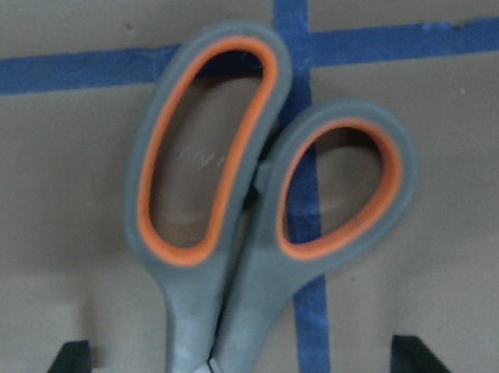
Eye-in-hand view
distance from camera to the scissors near [218, 326]?
Options: 3 cm | 14 cm | 5 cm | 8 cm
=> 14 cm
